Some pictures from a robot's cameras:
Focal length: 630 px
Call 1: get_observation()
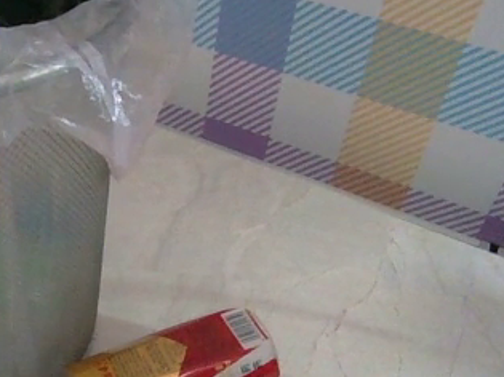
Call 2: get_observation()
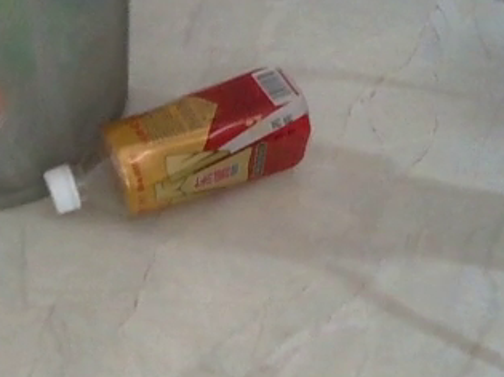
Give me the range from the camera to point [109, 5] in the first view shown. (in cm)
Roughly 29.1 cm
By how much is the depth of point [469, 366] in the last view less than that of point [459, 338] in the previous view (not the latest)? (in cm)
15.2 cm
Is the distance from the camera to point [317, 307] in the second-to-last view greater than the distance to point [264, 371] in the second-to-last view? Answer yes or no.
Yes
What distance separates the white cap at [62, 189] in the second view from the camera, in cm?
Roughly 39.7 cm
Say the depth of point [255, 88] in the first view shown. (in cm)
Roughly 76.5 cm
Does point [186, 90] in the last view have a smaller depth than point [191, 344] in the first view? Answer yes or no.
No
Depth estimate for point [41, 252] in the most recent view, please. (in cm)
Roughly 41.5 cm
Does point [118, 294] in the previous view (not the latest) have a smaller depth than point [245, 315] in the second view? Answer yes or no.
No
